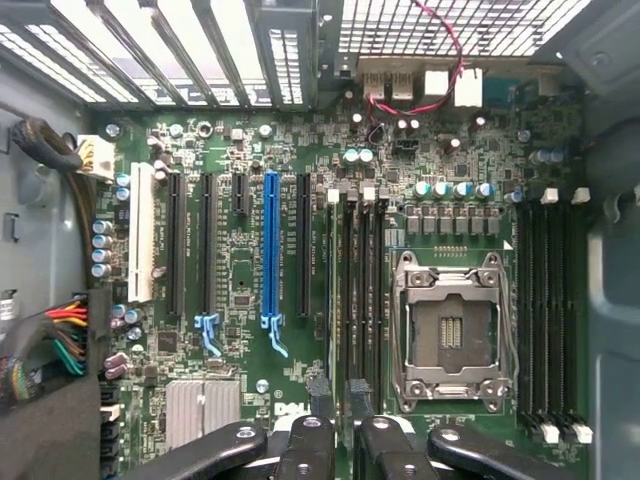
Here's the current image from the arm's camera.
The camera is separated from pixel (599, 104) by 0.246 meters.
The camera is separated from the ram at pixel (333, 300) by 0.248 meters.
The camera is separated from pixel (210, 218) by 0.245 meters.
